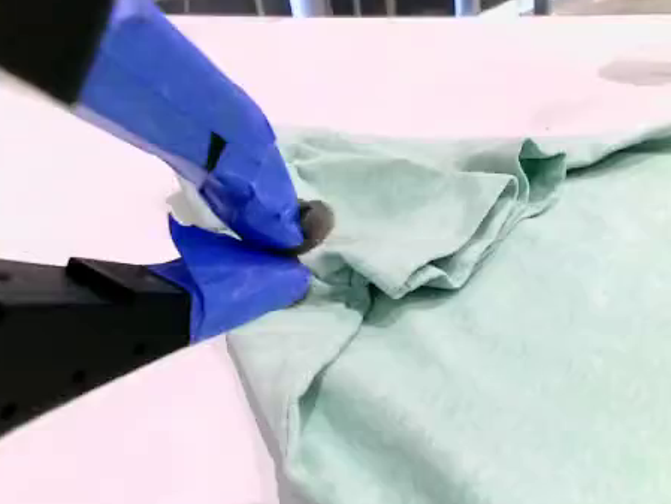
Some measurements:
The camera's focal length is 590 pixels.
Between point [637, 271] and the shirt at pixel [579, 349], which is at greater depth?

My answer is point [637, 271].

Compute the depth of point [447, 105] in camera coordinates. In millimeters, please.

Its depth is about 354 millimeters.

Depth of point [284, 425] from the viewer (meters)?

Point [284, 425] sits about 0.130 meters away.

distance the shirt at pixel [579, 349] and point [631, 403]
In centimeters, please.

approx 2.0 centimeters

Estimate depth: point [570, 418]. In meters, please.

About 0.123 meters from the camera.

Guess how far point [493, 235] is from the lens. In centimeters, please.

About 18.7 centimeters.

